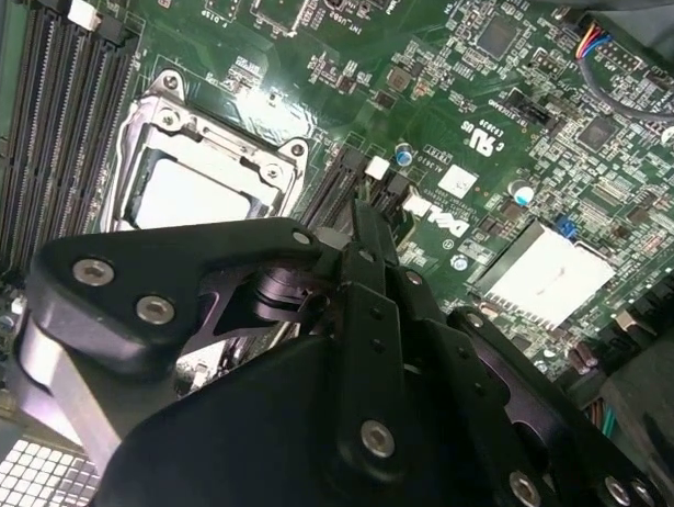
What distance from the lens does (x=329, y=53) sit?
6.37 inches

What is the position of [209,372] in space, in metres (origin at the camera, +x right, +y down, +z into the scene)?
(-0.075, 0.070, 0.257)

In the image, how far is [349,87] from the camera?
16.8cm

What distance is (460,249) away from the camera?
0.678 ft

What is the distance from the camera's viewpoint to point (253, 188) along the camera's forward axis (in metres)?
0.186

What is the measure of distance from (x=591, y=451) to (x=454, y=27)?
140mm

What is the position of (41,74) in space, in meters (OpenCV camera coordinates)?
(-0.117, -0.071, 0.167)

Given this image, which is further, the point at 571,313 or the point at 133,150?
the point at 571,313

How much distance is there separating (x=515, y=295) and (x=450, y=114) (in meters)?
0.093

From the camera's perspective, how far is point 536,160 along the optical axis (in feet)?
0.598

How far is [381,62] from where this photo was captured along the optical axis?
6.42 inches

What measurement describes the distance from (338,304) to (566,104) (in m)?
0.132

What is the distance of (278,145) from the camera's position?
0.181m

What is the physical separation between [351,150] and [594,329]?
0.167 m

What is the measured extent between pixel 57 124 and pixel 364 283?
0.153m

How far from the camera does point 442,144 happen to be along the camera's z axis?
7.06 inches

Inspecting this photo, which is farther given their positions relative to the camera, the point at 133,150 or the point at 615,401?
the point at 615,401

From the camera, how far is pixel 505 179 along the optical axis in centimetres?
18.7

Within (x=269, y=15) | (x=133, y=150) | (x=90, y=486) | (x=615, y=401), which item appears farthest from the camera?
(x=90, y=486)

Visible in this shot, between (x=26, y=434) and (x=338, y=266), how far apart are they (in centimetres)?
23.2

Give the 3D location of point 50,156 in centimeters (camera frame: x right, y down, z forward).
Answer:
(-12.5, -4.3, 18.7)

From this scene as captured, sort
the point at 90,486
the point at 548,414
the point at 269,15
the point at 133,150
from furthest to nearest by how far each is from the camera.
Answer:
the point at 90,486 → the point at 133,150 → the point at 269,15 → the point at 548,414

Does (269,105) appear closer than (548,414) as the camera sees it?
No
